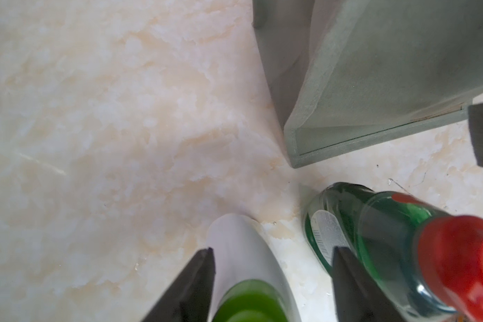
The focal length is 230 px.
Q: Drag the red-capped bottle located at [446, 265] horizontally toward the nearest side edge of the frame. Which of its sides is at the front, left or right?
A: right
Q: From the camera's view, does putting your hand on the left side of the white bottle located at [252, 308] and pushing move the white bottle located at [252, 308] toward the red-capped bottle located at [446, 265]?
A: yes
